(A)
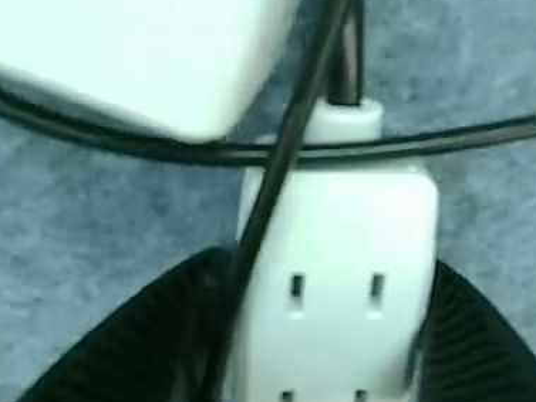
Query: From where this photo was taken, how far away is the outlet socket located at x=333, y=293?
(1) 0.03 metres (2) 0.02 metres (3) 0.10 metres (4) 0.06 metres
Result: (3) 0.10 metres
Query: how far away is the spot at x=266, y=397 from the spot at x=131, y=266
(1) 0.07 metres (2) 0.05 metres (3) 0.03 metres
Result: (3) 0.03 metres
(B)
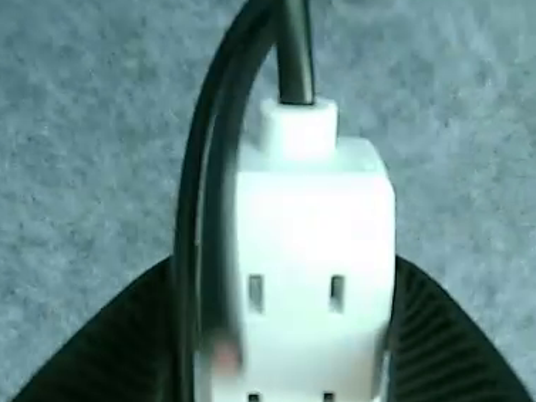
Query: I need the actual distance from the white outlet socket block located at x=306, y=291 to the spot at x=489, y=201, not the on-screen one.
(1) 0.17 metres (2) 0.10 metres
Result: (2) 0.10 metres
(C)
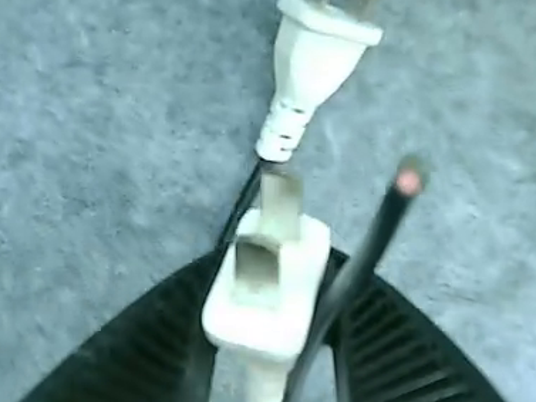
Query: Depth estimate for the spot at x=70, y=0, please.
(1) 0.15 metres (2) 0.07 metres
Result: (1) 0.15 metres
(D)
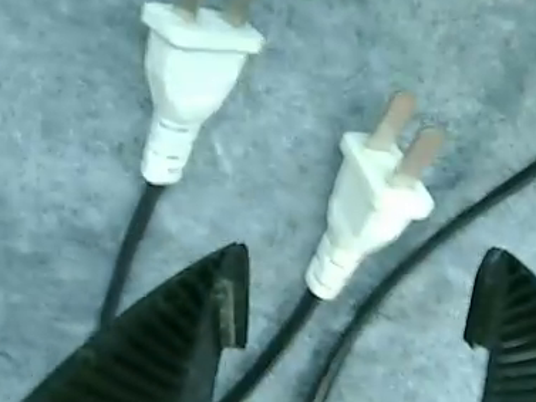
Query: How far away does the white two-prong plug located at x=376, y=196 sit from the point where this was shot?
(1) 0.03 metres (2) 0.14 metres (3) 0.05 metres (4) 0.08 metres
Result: (2) 0.14 metres
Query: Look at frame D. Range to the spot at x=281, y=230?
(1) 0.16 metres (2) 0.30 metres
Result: (1) 0.16 metres
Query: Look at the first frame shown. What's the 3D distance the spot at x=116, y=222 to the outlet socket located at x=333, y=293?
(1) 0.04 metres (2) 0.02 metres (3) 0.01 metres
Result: (1) 0.04 metres
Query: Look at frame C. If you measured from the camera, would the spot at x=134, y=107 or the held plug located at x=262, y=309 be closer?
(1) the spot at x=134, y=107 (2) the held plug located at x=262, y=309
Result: (2) the held plug located at x=262, y=309
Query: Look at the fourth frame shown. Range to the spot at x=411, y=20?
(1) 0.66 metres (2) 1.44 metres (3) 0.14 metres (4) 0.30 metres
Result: (3) 0.14 metres
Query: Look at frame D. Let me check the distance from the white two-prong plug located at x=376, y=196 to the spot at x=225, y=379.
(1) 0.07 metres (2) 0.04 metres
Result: (1) 0.07 metres
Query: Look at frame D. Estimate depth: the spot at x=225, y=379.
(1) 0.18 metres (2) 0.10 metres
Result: (1) 0.18 metres
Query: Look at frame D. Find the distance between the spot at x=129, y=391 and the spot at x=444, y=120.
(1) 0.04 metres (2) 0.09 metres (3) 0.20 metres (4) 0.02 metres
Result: (2) 0.09 metres
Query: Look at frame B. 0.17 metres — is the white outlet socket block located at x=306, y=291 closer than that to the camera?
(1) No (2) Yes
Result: (2) Yes
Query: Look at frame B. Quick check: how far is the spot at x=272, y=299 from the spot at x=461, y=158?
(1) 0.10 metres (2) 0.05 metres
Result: (1) 0.10 metres
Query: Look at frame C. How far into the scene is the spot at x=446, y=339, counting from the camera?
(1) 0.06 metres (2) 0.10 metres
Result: (2) 0.10 metres
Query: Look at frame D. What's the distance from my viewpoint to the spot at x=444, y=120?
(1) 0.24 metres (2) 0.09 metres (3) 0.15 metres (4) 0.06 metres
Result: (3) 0.15 metres
